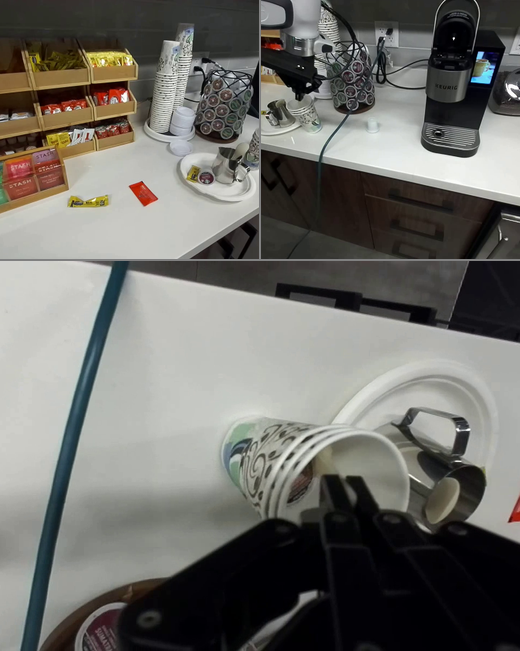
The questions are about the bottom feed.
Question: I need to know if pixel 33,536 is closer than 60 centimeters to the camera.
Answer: Yes.

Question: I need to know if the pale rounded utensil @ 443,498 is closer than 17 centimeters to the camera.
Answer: No.

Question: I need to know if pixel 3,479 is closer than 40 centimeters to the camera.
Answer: Yes.

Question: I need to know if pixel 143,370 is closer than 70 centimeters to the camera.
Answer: Yes.

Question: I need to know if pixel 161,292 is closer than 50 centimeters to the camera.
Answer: Yes.

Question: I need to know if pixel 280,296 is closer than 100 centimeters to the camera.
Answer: Yes.

